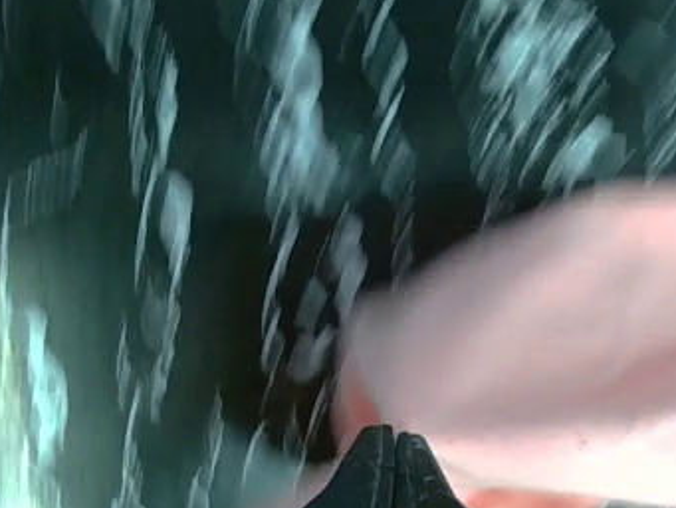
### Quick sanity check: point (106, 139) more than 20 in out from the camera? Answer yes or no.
no

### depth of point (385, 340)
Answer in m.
0.332 m

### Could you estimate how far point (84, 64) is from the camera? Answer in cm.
30.8 cm

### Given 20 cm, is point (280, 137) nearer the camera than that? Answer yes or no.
no

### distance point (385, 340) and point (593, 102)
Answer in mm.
149 mm

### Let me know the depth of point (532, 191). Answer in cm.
35.7 cm

